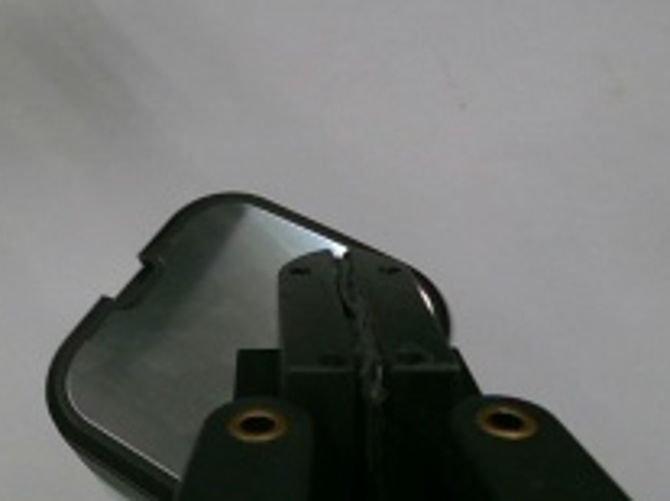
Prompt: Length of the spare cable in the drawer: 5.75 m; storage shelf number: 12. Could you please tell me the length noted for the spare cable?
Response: 5.75 m

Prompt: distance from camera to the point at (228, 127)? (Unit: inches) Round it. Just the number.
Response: 12

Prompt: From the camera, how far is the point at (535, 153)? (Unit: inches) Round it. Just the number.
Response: 12

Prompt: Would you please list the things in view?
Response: A dark gripper and a rounded, dark-rimmed object with a shiny inner face are in view on a plain pale surface.

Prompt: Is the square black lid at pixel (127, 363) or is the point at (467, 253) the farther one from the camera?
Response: point at (467, 253)

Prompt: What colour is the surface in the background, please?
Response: The background surface is light grey.

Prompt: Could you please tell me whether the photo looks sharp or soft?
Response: The photo looks rather soft and slightly blurry.

